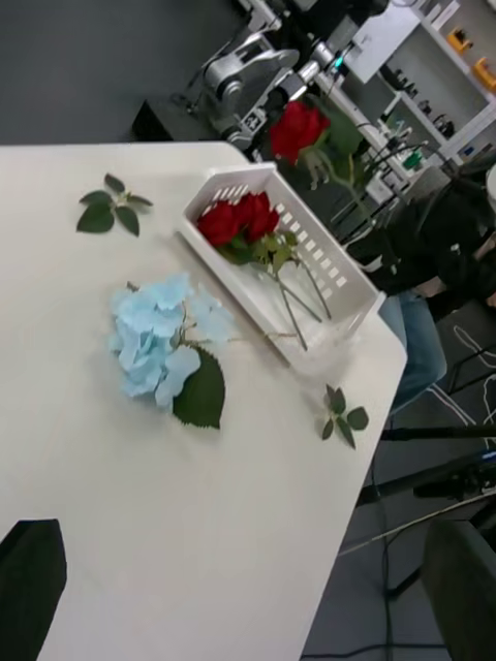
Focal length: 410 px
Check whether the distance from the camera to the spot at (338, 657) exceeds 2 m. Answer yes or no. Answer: no
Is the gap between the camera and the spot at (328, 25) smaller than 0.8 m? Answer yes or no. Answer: no
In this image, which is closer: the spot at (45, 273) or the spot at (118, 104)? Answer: The spot at (45, 273), it seems.
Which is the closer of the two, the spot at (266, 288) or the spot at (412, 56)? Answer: It's the spot at (266, 288).
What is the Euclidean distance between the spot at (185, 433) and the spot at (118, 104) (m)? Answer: About 2.44 m.
